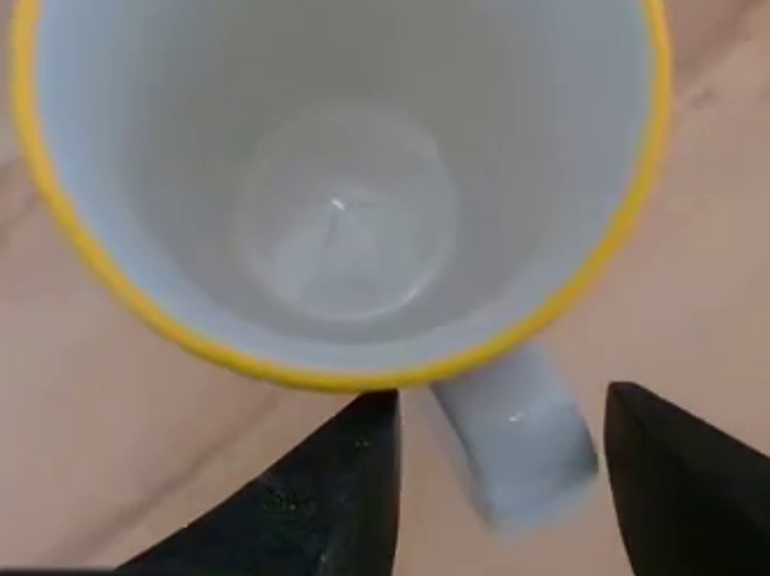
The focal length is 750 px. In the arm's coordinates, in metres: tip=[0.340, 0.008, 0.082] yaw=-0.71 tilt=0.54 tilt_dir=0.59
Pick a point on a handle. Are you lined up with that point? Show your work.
Handle: at (526, 466)
Where the gripper would land: (515, 406)
Offset right in the picture ≈ 0.000 m
Offset up in the picture ≈ -0.008 m
Picture right, in the arm's axes = (cos(yaw), sin(yaw)) = (cos(-0.71), sin(-0.71)) = (0.758, -0.652)
Picture up, in the arm's axes = (-sin(yaw), cos(yaw)) = (0.652, 0.758)
Move = offset right · picture right + offset up · picture up = 0.000 · (0.758, -0.652) + (-0.008) · (0.652, 0.758) = (-0.005, -0.006) m
New position = tip + move = (0.340, 0.008) + (-0.005, -0.006) = (0.335, 0.002) m
Length of the move = √((-0.005)² + (-0.006)²) = 0.008 m
Lined up (within 0.02 m)? 0.008 < 0.02, so yes
